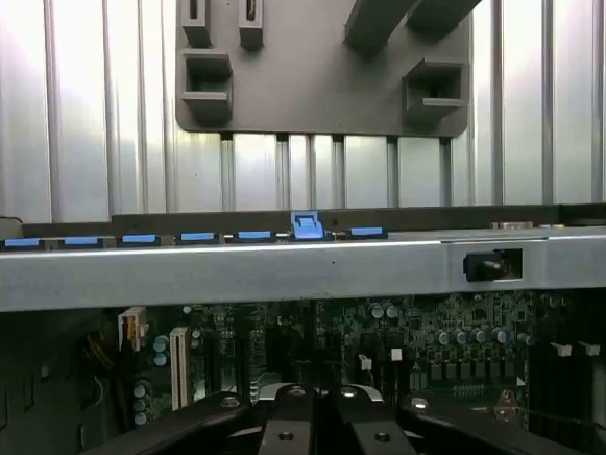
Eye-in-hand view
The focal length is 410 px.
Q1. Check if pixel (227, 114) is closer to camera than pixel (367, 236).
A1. No

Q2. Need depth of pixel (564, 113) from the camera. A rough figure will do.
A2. Roughly 0.31 metres from the viewpoint.

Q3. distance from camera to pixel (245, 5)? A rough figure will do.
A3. 0.26 metres, roughly.

